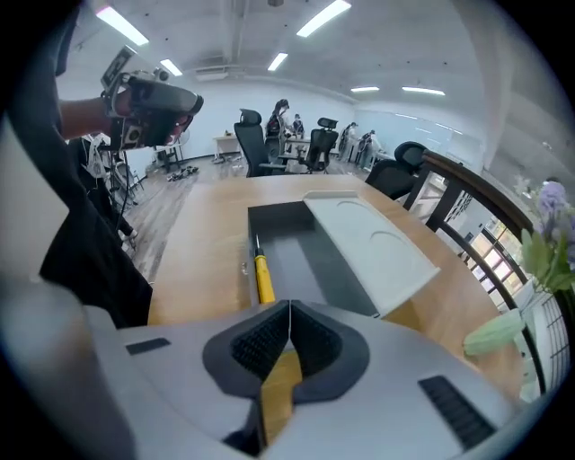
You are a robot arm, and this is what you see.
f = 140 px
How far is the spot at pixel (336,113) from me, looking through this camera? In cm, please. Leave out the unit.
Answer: 404.6
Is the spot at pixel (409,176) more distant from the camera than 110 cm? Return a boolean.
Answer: False
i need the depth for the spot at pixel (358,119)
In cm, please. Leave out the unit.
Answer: 426.6
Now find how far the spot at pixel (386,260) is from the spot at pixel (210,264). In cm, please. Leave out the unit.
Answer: 28.5
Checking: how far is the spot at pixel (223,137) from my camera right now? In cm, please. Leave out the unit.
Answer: 344.1
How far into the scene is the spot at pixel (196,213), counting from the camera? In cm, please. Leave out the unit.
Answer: 33.6
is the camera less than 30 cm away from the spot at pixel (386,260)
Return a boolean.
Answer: True
